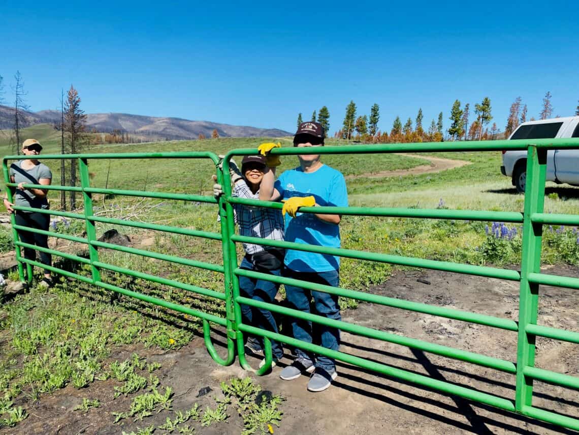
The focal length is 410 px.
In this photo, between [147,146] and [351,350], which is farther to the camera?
[147,146]

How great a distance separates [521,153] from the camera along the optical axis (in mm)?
11336

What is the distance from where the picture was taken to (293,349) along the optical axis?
3605mm

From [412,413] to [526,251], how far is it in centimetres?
134

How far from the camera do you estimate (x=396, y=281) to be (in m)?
5.34

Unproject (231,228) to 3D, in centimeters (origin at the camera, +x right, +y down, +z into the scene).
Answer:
(-43, 8, 303)

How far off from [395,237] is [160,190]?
71.2ft

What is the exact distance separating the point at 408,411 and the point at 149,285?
3720 millimetres

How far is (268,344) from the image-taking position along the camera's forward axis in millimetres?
3045

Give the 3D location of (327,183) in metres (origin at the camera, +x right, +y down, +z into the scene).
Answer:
(0.26, -0.23, 2.84)

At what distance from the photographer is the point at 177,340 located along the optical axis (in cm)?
376

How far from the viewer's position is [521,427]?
2.48m

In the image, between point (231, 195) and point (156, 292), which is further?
point (156, 292)

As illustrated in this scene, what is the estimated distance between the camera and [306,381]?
3.09 m

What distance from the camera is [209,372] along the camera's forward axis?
3250 millimetres

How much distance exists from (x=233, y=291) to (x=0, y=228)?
949cm

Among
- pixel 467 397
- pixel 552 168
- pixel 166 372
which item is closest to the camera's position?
pixel 467 397

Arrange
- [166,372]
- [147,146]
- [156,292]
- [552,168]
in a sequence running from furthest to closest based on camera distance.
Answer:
[147,146] → [552,168] → [156,292] → [166,372]

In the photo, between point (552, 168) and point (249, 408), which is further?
point (552, 168)

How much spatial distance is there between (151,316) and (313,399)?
2.20m

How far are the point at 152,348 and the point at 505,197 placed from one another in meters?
9.80

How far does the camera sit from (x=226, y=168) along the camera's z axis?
2938 mm

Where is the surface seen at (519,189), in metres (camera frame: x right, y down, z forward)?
(6.38, -0.77, 11.41)
